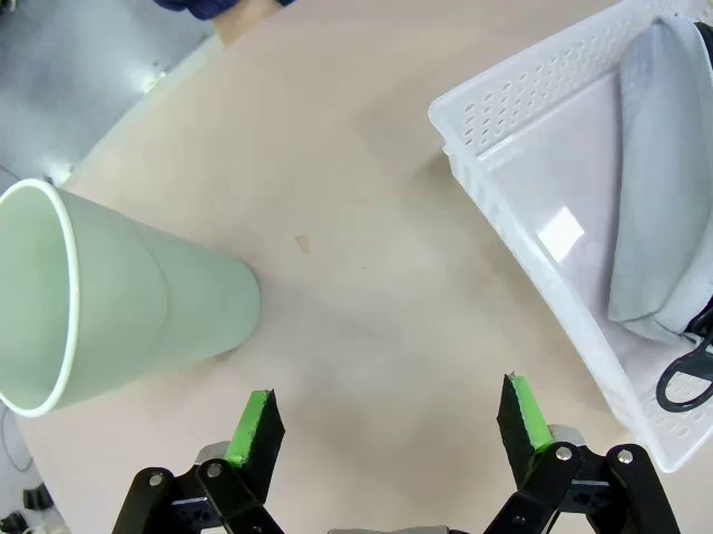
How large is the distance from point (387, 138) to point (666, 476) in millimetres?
309

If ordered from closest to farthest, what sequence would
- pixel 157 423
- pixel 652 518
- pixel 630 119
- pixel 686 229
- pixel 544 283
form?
pixel 652 518 < pixel 544 283 < pixel 686 229 < pixel 630 119 < pixel 157 423

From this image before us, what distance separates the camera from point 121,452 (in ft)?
0.887

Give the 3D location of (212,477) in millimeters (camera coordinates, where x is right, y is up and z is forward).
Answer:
(-39, -48, 89)

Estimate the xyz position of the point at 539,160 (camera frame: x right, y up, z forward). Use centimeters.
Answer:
(11.4, 8.2, 23.6)

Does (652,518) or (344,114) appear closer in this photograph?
(652,518)

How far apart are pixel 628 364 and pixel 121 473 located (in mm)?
390

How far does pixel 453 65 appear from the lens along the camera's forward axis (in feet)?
0.831

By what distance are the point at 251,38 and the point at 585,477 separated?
36.4cm

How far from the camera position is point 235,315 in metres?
0.225

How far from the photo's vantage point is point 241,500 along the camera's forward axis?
0.083 meters

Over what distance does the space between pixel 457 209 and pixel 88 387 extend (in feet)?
0.718

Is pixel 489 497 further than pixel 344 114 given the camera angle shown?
No

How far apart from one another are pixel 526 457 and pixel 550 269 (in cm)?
9.3

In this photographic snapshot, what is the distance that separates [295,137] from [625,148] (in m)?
0.229

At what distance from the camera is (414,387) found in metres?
0.238

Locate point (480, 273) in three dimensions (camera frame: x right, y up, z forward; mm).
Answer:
(71, 9, 238)

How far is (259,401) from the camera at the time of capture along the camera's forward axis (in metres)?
0.127

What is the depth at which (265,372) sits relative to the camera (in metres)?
0.256

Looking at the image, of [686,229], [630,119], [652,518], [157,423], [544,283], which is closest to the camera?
[652,518]

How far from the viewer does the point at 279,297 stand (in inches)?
10.20

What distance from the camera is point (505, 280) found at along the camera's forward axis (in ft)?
0.770

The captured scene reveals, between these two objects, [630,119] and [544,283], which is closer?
[544,283]
